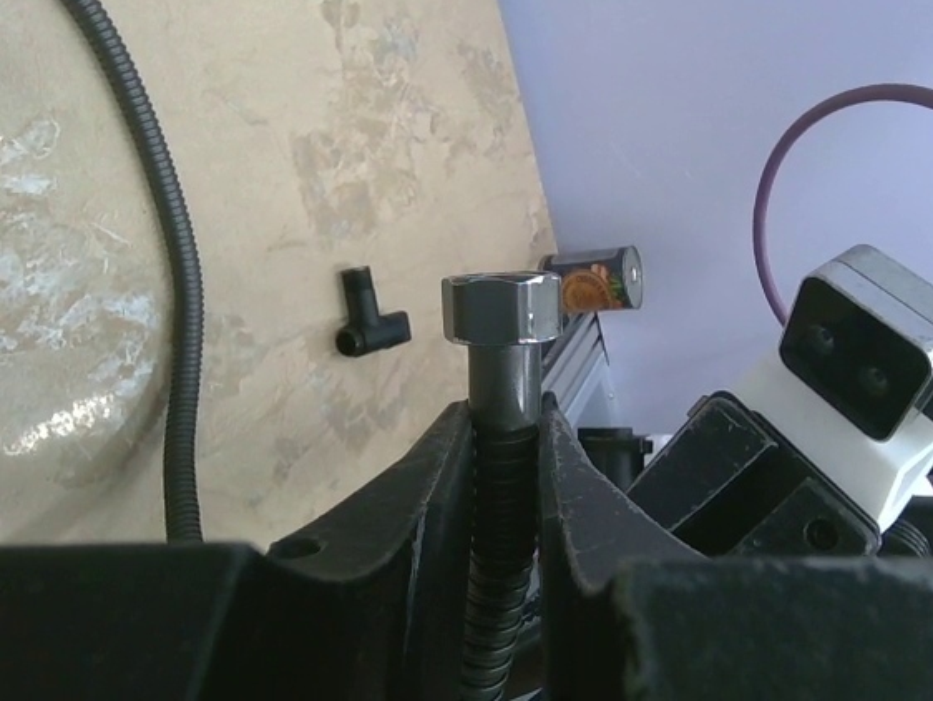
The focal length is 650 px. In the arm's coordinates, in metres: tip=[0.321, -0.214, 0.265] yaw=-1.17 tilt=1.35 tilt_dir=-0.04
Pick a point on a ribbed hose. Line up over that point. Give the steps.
Ribbed hose: pixel (178, 231)
Where the gripper would land: left of the picture
Offset right in the picture ≈ 0.074 m
Offset up in the picture ≈ 0.110 m
Picture right, in the arm's axes = (cos(yaw), sin(yaw)) = (cos(-1.17), sin(-1.17)) = (0.390, -0.921)
Picture up, in the arm's axes = (-sin(yaw), cos(yaw)) = (0.921, 0.390)
Move = offset right * picture right + offset up * picture up = 0.074 * (0.390, -0.921) + 0.110 * (0.921, 0.390) = (0.130, -0.025) m
Target = tip + move = (0.321, -0.214) + (0.130, -0.025) = (0.451, -0.239) m
Length of the move = sqrt(0.130^2 + (-0.025)^2) = 0.132 m
Already lined up (within 0.02 m)? 0.132 >= 0.02, so no
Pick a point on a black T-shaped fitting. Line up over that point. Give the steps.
Black T-shaped fitting: pixel (367, 334)
Where the gripper would land: left of the picture
Offset right in the picture ≈ 0.216 m
Offset up in the picture ≈ 0.078 m
Picture right, in the arm's axes = (cos(yaw), sin(yaw)) = (cos(-1.17), sin(-1.17)) = (0.390, -0.921)
Picture up, in the arm's axes = (-sin(yaw), cos(yaw)) = (0.921, 0.390)
Move = offset right * picture right + offset up * picture up = 0.216 * (0.390, -0.921) + 0.078 * (0.921, 0.390) = (0.156, -0.169) m
Target = tip + move = (0.321, -0.214) + (0.156, -0.169) = (0.477, -0.383) m
Length of the move = sqrt(0.156^2 + (-0.169)^2) = 0.230 m
Already lined up (within 0.02 m)? 0.230 >= 0.02, so no
